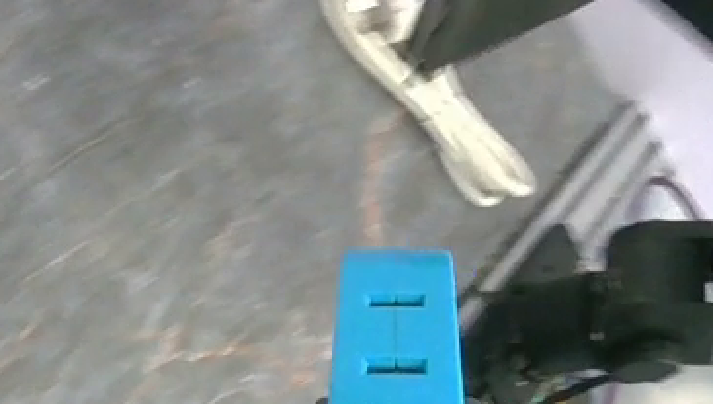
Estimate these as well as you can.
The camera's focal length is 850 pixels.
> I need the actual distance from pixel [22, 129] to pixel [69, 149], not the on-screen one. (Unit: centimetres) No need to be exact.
Measured point to point, pixel [22, 129] and pixel [69, 149] are 2 cm apart.
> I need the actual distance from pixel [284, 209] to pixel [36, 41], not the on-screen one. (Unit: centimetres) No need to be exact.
Measured point to point, pixel [284, 209] and pixel [36, 41] are 14 cm apart.
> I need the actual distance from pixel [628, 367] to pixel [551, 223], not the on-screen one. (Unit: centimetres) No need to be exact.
Measured point to point, pixel [628, 367] and pixel [551, 223] are 17 cm apart.
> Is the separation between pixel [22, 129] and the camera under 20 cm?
No.
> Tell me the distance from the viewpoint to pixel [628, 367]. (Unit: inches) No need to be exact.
Pixel [628, 367] lies at roughly 19 in from the camera.
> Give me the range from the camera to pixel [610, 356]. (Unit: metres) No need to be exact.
From the viewpoint of this photo, pixel [610, 356] is 0.49 m away.
